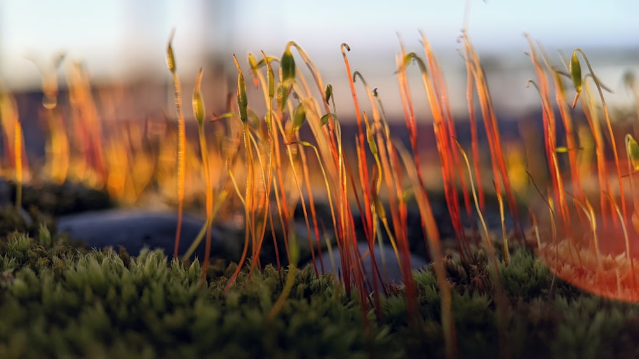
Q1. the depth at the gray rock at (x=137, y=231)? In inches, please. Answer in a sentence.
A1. It's roughly 3.8 inches from the lens.

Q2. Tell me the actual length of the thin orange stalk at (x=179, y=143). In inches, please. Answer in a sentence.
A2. It measures roughly 0.9 inches.

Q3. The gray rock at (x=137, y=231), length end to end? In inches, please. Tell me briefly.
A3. Around 0.9 inches, longest side.

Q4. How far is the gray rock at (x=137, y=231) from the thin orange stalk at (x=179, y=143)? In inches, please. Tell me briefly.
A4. Approximately 1.1 inches.

